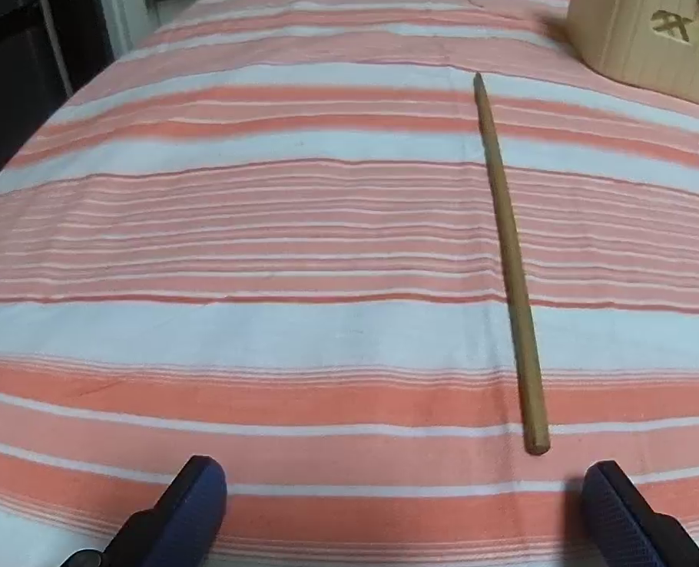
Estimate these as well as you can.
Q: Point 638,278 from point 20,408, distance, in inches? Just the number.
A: 9.0
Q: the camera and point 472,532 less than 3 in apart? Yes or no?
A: No
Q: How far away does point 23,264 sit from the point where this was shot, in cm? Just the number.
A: 18.0
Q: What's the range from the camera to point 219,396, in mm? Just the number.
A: 132
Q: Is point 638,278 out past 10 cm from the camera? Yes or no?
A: Yes
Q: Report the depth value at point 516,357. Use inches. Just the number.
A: 5.4
